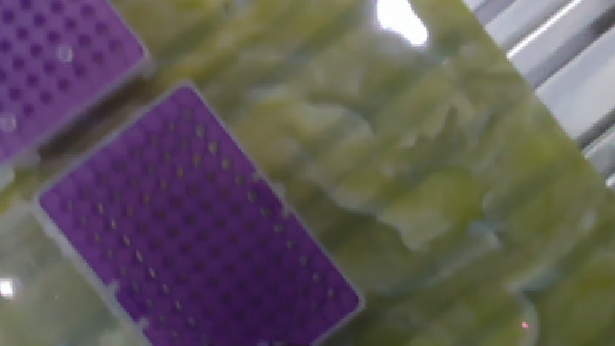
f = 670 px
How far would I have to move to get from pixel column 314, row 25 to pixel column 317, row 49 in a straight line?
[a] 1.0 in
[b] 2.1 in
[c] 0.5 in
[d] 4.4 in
c
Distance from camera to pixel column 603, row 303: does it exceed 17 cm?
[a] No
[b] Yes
b
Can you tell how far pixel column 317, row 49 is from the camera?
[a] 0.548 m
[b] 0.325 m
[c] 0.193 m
b
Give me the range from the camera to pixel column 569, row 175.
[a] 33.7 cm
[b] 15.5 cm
a
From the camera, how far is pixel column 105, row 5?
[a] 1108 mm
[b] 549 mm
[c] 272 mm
c
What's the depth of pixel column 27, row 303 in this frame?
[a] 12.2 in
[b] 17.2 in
a
